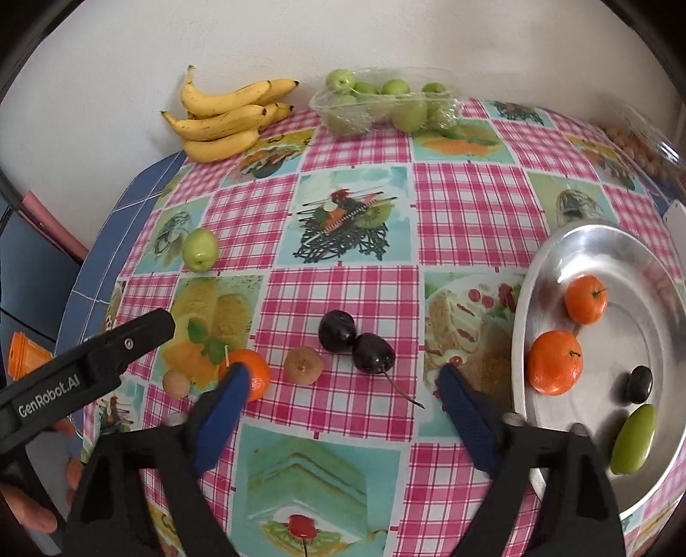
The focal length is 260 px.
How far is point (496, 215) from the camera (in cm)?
19.5
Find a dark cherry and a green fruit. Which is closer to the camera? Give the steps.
Dark cherry: at (337, 327), depth ≈ 16.2 cm
Green fruit: at (394, 85), depth ≈ 27.5 cm
Depths: 16.2 < 27.5
Closer: dark cherry
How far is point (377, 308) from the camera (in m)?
0.186
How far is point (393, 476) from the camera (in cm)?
13.3
